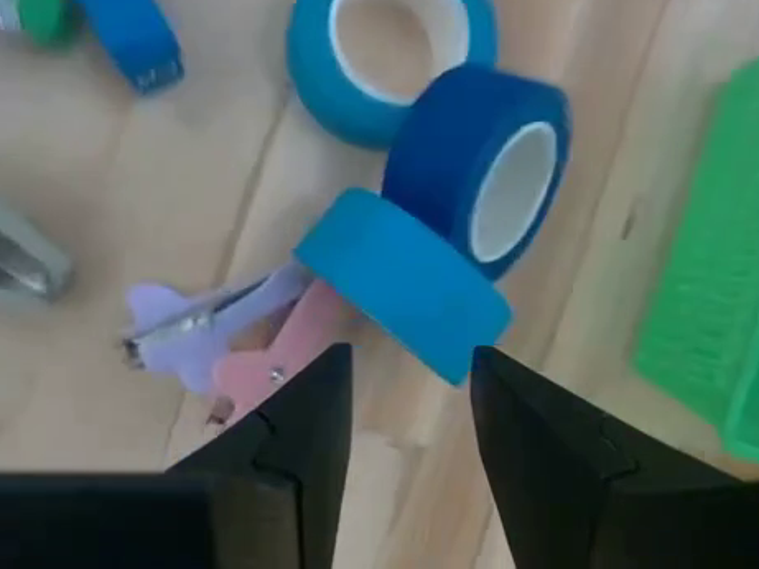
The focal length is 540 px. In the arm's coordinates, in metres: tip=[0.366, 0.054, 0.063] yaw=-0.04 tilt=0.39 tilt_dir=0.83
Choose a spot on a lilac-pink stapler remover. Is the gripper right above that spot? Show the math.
Lilac-pink stapler remover: pixel (223, 333)
Going straight down, the gripper lands at: (390, 351)
Offset right in the image: about -0.037 m
Offset up in the image: about 0.002 m
Image right, in the arm's axes = (cos(yaw), sin(yaw)) = (cos(-0.04), sin(-0.04)) = (0.999, -0.040)
Image up, in the arm's axes = (-sin(yaw), cos(yaw)) = (0.040, 0.999)
Move = offset right * image right + offset up * image up = -0.037 * (0.999, -0.040) + 0.002 * (0.040, 0.999) = (-0.037, 0.003) m
Target = tip + move = (0.366, 0.054) + (-0.037, 0.003) = (0.329, 0.057) m
Length of the move = sqrt((-0.037)^2 + 0.003^2) = 0.037 m
Lined up (within 0.02 m)? 0.037 >= 0.02, so no
